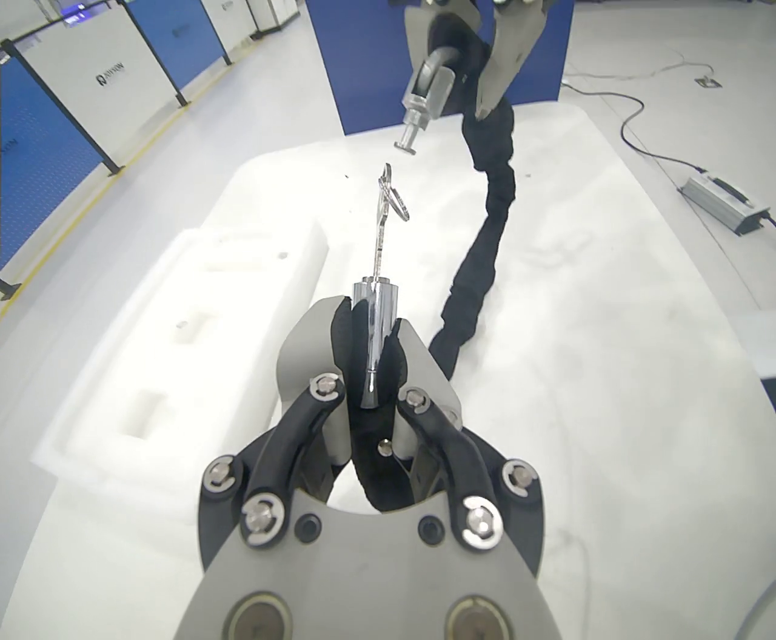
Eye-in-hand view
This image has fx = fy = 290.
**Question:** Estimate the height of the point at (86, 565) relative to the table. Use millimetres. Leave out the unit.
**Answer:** 0

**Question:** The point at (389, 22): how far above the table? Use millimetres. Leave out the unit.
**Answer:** 135

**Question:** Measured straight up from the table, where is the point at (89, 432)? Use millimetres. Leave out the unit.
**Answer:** 31

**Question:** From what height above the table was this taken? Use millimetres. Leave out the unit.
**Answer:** 227

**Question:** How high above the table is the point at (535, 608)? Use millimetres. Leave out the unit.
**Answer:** 156

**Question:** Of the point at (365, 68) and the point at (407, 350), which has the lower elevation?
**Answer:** point at (365, 68)

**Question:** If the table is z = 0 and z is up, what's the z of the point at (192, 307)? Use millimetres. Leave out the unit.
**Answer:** 27

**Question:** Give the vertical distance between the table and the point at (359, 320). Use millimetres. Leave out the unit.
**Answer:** 136

